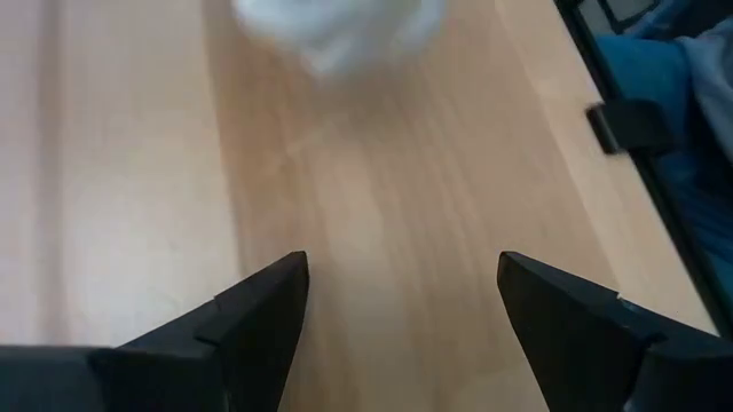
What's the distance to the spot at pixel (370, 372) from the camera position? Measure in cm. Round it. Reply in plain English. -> I'd estimate 11 centimetres.
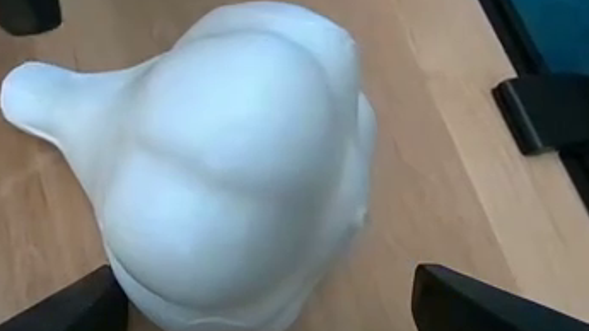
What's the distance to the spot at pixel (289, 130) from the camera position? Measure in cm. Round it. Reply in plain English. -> I'd estimate 7 centimetres.
